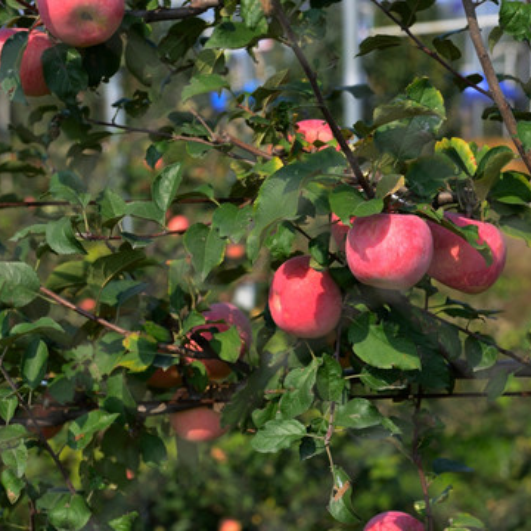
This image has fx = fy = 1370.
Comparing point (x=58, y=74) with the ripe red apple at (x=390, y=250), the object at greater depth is point (x=58, y=74).
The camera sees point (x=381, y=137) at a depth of 1.29 m.
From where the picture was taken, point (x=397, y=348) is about 1.34 m away.
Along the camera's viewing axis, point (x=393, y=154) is 1.29 m out.
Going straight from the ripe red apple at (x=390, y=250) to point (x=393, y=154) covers 0.10 m.
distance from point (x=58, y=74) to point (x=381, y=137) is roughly 0.41 m
